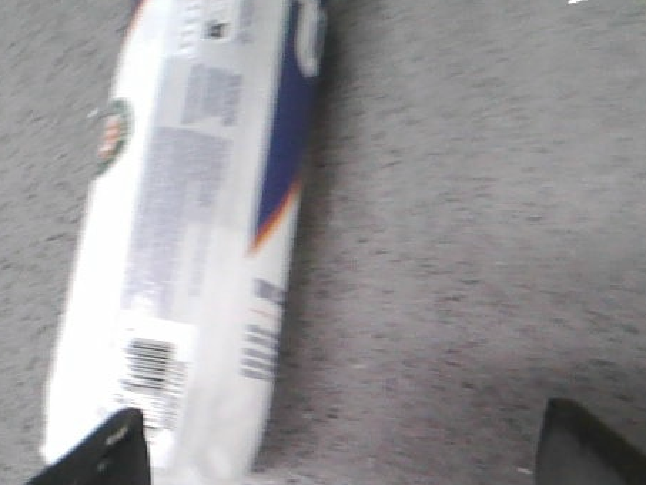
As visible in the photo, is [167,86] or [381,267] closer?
[167,86]

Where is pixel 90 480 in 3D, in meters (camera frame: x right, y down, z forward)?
(-0.030, 0.030, 0.090)

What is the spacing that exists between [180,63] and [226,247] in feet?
0.220

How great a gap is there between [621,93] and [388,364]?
15.3cm

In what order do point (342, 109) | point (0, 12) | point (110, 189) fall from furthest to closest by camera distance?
point (0, 12)
point (342, 109)
point (110, 189)

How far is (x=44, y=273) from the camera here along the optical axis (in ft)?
1.020

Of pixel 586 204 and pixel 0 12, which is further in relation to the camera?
pixel 0 12

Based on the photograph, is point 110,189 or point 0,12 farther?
point 0,12

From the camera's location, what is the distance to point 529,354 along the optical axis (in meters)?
0.275

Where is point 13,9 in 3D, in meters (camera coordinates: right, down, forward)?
(-0.151, -0.113, 0.354)

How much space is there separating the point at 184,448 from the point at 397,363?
3.82 inches

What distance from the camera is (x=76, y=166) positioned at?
12.79 inches

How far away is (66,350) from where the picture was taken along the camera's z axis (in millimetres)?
233

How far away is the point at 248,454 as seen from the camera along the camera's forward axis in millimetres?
239

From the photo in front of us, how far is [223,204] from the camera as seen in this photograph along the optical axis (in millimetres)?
239

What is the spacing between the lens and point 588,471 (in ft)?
0.311

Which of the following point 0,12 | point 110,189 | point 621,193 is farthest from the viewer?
point 0,12

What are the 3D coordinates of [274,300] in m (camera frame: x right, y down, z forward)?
(-0.017, 0.021, 0.249)

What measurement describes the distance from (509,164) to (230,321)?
0.142 meters

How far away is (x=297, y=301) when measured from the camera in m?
0.293

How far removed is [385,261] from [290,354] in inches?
2.18

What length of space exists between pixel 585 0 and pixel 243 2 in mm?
160

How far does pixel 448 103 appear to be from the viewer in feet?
1.018
